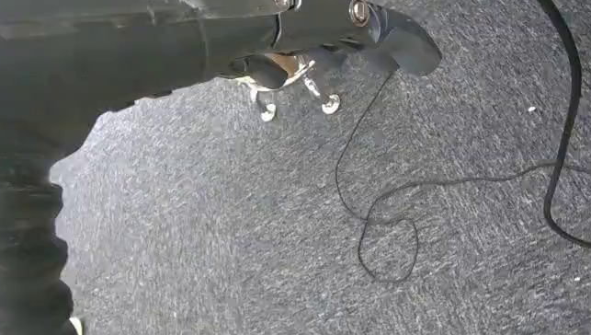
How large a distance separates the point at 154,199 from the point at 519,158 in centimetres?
102.3

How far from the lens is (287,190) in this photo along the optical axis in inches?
35.17

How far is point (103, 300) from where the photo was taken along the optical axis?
1245mm

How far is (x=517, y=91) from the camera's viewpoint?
62.4 centimetres

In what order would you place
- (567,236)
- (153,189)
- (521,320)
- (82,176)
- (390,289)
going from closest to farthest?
(567,236) < (521,320) < (390,289) < (153,189) < (82,176)

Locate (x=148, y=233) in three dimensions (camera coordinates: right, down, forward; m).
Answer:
(-0.430, 0.196, 1.202)

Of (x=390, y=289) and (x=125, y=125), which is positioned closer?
(x=390, y=289)

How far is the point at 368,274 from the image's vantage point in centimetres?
68.3

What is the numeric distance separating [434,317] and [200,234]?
652 millimetres

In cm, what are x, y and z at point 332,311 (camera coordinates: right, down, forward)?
(6.8, 26.5, 70.7)

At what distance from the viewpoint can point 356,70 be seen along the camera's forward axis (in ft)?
2.911

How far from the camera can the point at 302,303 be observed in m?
0.759

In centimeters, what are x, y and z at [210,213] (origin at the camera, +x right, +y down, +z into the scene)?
(-21.5, 12.2, 104.2)

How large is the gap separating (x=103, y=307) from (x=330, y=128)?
2.981 ft

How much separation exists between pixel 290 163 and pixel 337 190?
163 millimetres

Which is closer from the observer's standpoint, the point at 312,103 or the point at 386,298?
the point at 386,298

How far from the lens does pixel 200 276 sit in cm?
98.7

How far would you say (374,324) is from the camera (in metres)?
0.643

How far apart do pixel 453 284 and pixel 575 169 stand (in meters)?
0.245

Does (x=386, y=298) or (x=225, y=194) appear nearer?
(x=386, y=298)

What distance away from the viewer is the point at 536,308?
0.493 metres

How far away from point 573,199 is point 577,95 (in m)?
0.335

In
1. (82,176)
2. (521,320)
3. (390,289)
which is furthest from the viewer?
(82,176)
